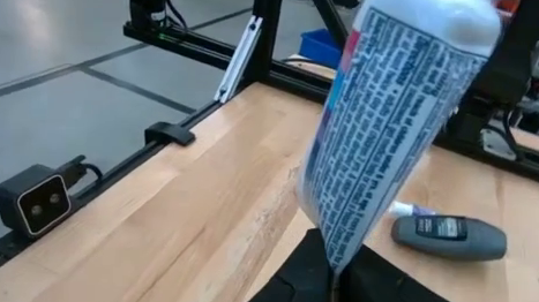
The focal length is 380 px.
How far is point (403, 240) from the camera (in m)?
0.402
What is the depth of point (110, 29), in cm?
294.0
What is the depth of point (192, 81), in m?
2.519
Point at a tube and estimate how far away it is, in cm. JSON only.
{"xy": [387, 108], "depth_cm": 6.9}
